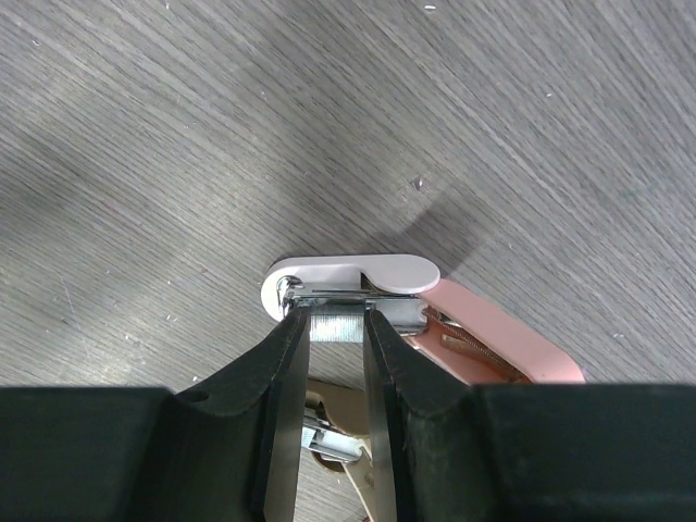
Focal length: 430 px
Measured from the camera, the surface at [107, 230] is 15.8 centimeters away.
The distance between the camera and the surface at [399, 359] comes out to 9.5 centimeters.
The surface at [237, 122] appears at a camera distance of 14.1 centimeters.
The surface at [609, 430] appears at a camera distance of 3.2 centimeters.
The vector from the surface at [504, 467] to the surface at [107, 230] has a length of 16.4 centimeters.
